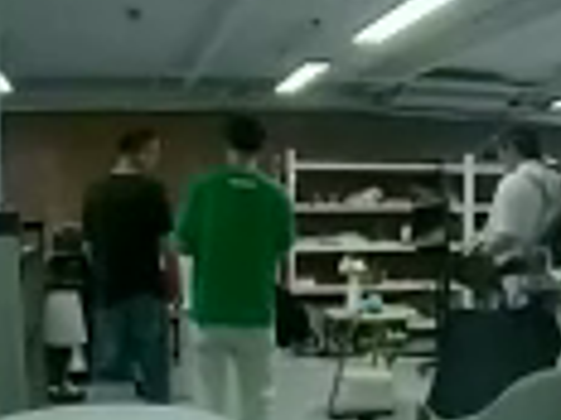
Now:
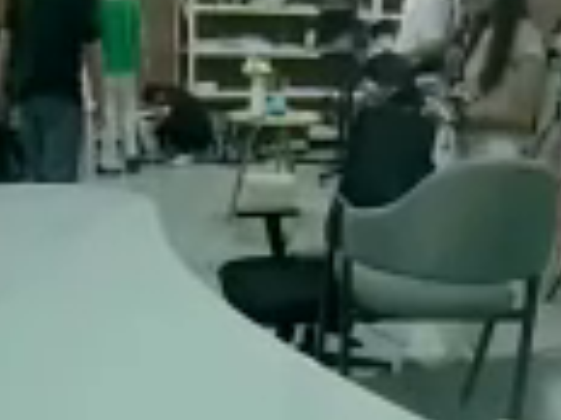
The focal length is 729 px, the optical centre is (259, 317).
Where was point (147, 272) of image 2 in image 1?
out of view
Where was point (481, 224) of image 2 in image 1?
out of view
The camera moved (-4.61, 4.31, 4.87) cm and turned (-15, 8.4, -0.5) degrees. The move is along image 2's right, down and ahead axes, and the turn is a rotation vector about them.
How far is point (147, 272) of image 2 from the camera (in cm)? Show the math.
In image 1: out of view, so can't triangulate
Estimated depth ≈ 78.0 cm
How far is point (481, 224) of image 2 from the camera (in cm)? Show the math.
In image 1: out of view, so can't triangulate
Estimated depth ≈ 141.1 cm
